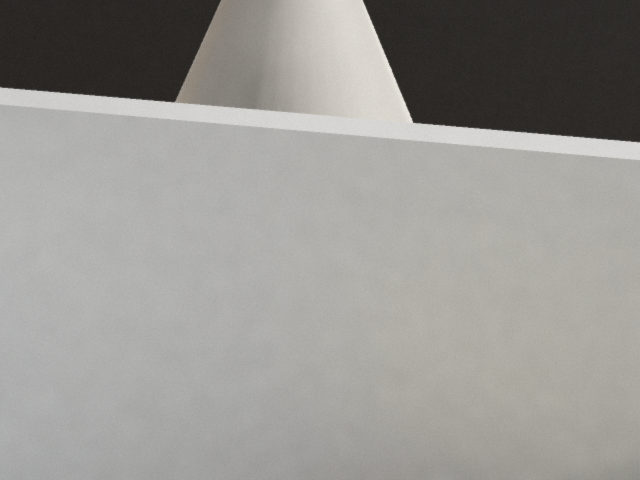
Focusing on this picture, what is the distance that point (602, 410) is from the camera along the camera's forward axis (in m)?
0.330

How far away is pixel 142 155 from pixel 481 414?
0.399 ft

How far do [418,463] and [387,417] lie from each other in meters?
0.021

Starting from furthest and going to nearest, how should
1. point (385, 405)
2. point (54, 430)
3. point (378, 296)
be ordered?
point (54, 430) > point (385, 405) > point (378, 296)

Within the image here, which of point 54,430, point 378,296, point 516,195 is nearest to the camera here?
point 516,195

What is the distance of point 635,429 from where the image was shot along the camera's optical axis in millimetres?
333

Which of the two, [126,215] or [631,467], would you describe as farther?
[631,467]

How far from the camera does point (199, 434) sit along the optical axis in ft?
1.165

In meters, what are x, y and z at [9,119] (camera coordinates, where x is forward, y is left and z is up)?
(0.295, 0.078, 0.030)

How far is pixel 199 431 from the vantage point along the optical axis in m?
0.354

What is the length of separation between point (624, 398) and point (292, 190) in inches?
4.36

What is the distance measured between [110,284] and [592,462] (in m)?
0.147

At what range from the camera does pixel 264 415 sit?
0.347 m

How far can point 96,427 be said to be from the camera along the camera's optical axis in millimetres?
359

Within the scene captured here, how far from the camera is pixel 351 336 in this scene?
325mm

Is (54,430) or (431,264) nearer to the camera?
(431,264)

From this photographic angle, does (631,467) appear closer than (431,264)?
No

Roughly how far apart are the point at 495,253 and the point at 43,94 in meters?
0.122

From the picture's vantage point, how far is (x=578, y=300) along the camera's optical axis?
308mm

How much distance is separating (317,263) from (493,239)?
0.153ft

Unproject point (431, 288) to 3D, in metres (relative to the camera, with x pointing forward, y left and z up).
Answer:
(0.311, -0.029, -0.013)

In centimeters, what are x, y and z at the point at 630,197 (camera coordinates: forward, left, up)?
(28.7, -7.6, 1.0)

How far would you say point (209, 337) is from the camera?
331 mm
